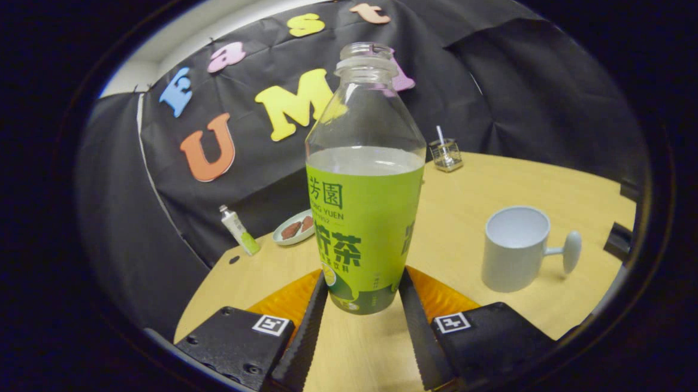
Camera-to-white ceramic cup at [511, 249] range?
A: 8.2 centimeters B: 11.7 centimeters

B

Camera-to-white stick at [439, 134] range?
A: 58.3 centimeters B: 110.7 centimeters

A

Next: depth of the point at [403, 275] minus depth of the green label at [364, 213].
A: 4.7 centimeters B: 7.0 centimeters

A

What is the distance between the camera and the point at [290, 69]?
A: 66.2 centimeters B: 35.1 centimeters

A

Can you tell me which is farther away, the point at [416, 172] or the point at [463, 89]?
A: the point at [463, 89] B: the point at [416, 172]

A

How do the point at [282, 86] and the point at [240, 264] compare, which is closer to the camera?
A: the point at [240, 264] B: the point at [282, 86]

A

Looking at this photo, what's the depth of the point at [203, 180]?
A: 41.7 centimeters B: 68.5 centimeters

B

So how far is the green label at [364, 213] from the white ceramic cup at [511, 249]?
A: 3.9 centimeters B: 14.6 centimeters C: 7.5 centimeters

B

